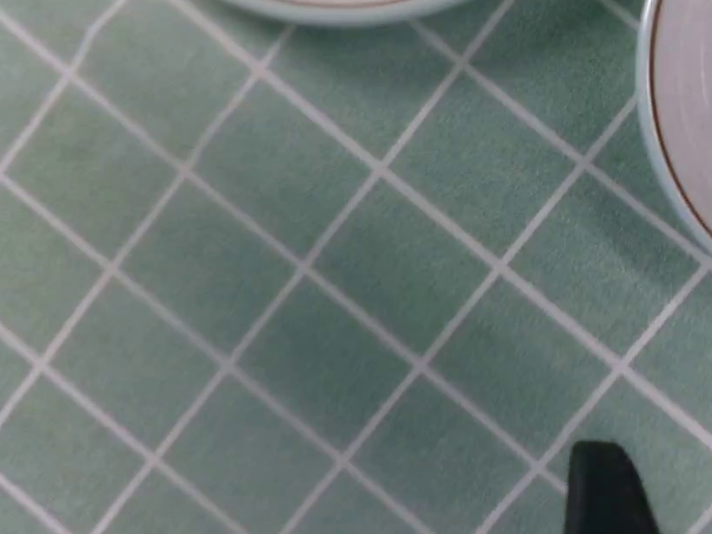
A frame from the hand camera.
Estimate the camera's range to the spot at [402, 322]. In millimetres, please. The depth is 244 millimetres.
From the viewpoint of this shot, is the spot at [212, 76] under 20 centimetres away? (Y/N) N
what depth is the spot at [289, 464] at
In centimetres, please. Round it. Depth: 25 centimetres.
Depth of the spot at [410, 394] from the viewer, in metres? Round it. About 0.24 metres from the camera.
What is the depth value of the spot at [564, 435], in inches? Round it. Maybe 9 inches.
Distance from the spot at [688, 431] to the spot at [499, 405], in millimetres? Looks like 58 millimetres.
